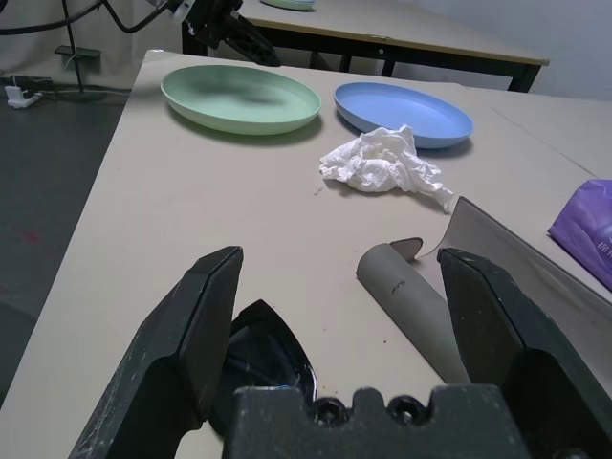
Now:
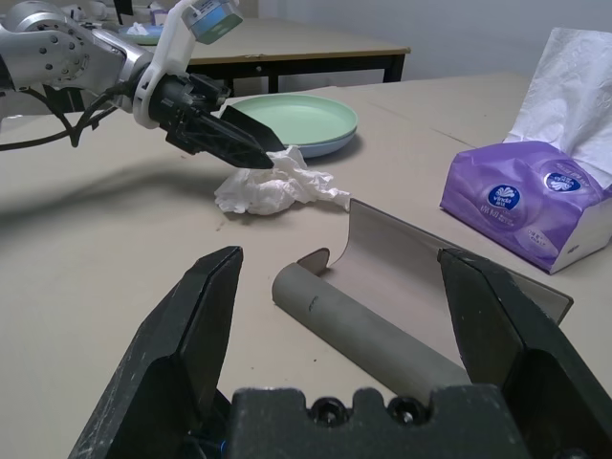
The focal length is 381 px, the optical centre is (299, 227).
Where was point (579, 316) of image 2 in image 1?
out of view
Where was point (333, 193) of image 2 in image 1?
[436, 187]
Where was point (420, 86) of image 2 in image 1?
[551, 103]
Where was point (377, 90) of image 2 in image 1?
[500, 97]
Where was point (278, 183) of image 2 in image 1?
[385, 163]
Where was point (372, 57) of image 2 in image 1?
[503, 62]
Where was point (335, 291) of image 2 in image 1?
[423, 282]
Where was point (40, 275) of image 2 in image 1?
[155, 192]
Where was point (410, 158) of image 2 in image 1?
[525, 174]
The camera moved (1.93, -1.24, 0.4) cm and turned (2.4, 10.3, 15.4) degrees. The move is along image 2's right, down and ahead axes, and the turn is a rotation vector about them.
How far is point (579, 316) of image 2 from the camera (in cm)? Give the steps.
Same point in image 1: out of view, so can't triangulate
Depth ≈ 26.6 cm
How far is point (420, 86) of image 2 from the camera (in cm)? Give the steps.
Same point in image 1: (551, 103)
Lens distortion: small
Corrected for the turn = (551, 103) rotated by (-2.4, -10.3, -15.4) degrees = (426, 83)
Disparity in x = 426 − 420 = 6 px, too small to triangulate
Depth ≈ 87.5 cm
